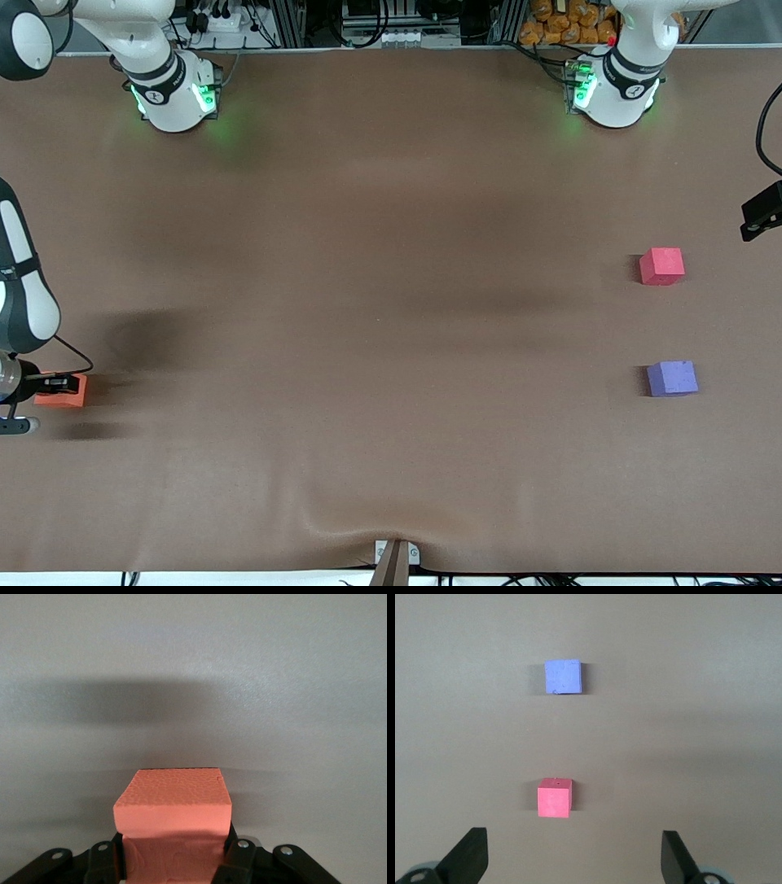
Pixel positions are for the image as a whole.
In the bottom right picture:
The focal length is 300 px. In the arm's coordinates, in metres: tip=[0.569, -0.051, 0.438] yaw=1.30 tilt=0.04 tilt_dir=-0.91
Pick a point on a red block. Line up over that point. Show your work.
Red block: at (554, 799)
Where the gripper would land: (593, 740)
Error right in the picture ≈ -0.075 m
Error up in the picture ≈ -0.105 m
Picture right, in the arm's axes = (cos(yaw), sin(yaw)) = (cos(1.30), sin(1.30)) = (0.267, 0.964)
Picture up, in the arm's axes = (-sin(yaw), cos(yaw)) = (-0.964, 0.267)
Move = error right * picture right + error up * picture up = -0.075 * (0.267, 0.964) + (-0.105) * (-0.964, 0.267) = (0.081, -0.100) m
Target = tip + move = (0.569, -0.051) + (0.081, -0.100) = (0.650, -0.151) m
Distance to move = sqrt(0.081^2 + (-0.100)^2) = 0.129 m
Lined up already (within 0.02 m)? 0.129 >= 0.02, so no
